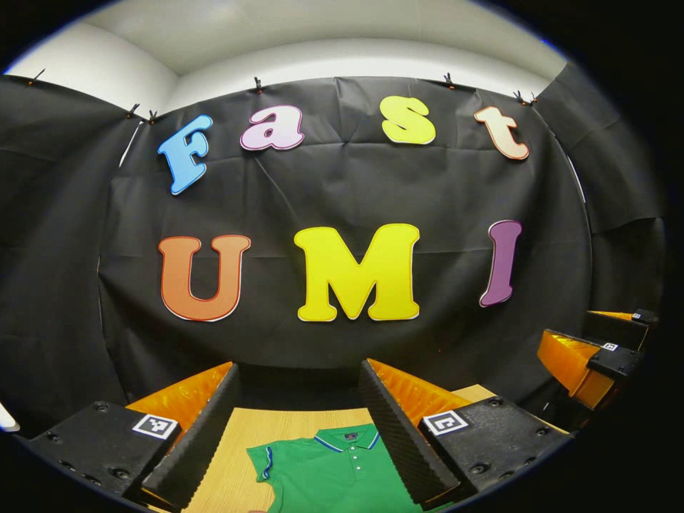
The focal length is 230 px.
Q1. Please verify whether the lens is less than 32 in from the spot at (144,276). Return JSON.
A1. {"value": true}

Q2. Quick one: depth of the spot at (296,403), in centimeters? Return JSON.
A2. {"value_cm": 50.5}

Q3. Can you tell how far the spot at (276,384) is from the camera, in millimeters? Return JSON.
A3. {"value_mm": 494}

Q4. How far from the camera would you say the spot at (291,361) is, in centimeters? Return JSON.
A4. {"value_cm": 50.2}

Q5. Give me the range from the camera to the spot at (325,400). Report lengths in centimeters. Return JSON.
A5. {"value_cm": 52.1}

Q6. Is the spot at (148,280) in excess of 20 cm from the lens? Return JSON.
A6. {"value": true}

